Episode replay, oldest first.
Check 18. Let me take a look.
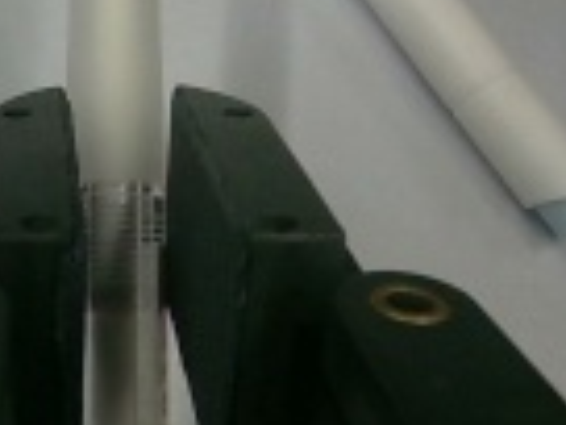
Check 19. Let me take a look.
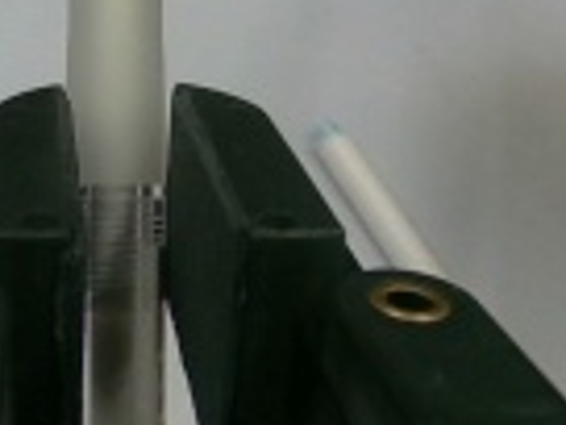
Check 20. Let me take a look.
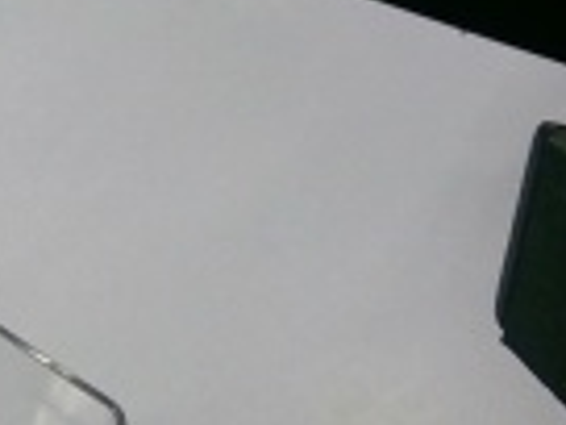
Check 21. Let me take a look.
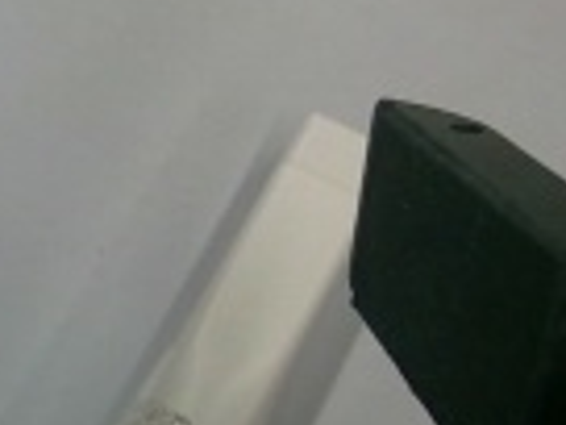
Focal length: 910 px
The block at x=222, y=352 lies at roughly 16.2 cm from the camera.
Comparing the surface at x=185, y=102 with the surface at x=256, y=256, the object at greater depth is the surface at x=185, y=102.
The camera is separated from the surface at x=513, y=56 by 20.9 cm.
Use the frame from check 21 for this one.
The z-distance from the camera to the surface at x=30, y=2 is 20.3 cm.
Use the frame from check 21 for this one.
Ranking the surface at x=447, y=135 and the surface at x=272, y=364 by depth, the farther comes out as the surface at x=272, y=364.
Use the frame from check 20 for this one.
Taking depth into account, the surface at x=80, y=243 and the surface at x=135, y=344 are 5.3 cm apart.
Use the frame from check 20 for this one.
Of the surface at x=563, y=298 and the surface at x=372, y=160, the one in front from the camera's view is the surface at x=563, y=298.
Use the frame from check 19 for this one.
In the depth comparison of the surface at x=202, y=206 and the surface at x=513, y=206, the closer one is the surface at x=202, y=206.
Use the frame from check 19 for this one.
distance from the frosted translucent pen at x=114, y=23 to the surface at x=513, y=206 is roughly 24.7 cm
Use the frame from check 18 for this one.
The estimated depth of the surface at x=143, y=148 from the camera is 10.1 cm.
